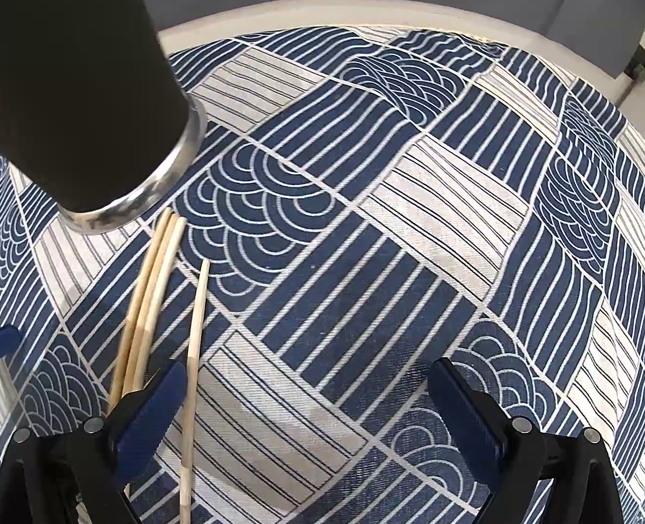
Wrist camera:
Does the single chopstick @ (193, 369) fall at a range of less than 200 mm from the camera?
yes
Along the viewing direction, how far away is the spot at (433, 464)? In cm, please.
9.8 cm or so.
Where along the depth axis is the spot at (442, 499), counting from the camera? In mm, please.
Maybe 92 mm.
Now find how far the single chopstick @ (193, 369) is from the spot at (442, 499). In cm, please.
approx 12.5 cm
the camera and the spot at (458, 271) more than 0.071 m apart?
yes
